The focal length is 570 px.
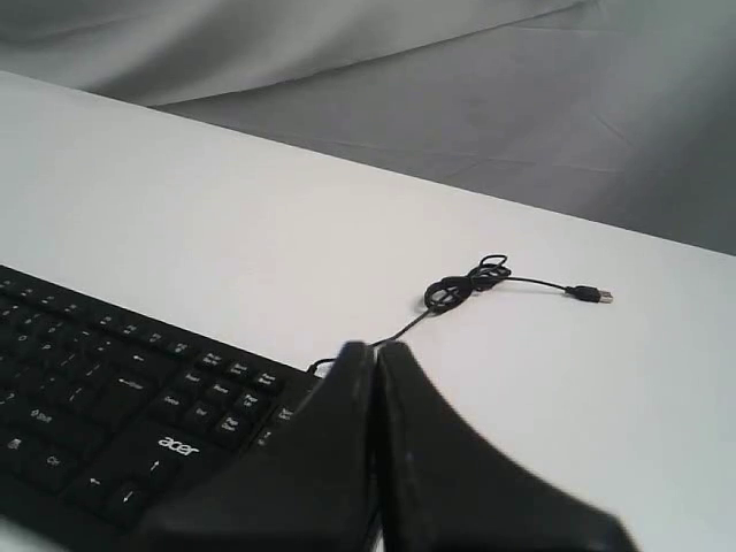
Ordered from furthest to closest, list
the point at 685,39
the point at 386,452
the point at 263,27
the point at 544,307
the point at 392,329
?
1. the point at 263,27
2. the point at 685,39
3. the point at 544,307
4. the point at 392,329
5. the point at 386,452

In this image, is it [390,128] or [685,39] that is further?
[390,128]

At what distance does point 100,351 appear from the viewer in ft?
1.145

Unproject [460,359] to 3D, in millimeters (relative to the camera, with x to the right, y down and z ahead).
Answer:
(69, 78, 417)

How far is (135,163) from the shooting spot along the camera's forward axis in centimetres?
64.7

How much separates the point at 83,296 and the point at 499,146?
0.861 m

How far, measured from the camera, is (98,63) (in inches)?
51.80

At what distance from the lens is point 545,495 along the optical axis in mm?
62

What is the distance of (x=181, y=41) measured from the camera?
120.8cm

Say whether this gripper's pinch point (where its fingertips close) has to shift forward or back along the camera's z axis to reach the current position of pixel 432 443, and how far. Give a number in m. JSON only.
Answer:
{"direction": "back", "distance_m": 0.044}

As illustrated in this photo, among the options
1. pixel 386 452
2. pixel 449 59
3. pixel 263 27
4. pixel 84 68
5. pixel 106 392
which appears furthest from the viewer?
pixel 84 68

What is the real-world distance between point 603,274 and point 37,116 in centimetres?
70.6

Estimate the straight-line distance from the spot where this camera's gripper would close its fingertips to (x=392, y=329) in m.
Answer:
0.319

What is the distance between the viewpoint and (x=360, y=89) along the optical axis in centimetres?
112.9

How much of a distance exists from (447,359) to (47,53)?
1363 mm

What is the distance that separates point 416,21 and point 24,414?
36.67 inches

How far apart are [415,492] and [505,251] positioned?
1.718 feet

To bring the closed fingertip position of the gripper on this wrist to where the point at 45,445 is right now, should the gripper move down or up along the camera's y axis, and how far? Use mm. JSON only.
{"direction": "down", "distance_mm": 64}

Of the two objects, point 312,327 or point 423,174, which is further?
point 423,174

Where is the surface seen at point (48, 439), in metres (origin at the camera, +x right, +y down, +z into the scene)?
(-0.163, 0.095, 0.293)

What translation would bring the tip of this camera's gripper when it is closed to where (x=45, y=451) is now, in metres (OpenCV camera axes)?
(-0.163, 0.065, 0.167)

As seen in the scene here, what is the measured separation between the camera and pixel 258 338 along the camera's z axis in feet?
1.348

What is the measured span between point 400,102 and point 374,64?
0.088 m

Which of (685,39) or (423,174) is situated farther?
(423,174)

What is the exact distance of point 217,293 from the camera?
0.452m

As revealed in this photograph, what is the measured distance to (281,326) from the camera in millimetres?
427

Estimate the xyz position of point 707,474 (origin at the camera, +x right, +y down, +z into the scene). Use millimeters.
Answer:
(210, 136, 353)
